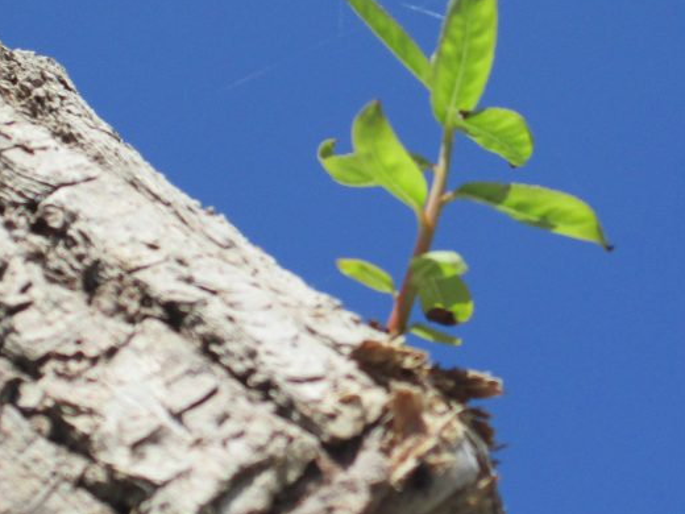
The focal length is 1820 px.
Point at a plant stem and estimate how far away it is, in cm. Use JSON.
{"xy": [423, 233], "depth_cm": 57.0}
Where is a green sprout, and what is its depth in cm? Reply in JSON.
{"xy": [455, 117], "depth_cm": 57.1}
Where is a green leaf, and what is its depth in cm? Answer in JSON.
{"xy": [466, 42], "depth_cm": 55.9}
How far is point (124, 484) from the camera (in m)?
0.49
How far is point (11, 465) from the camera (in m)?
0.50
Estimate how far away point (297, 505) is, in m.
0.49
